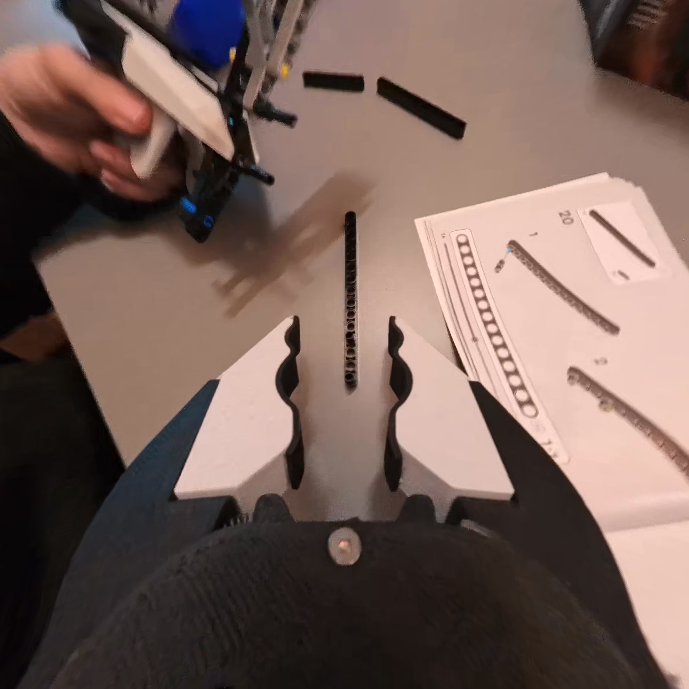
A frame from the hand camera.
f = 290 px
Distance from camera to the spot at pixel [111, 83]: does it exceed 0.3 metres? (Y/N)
N

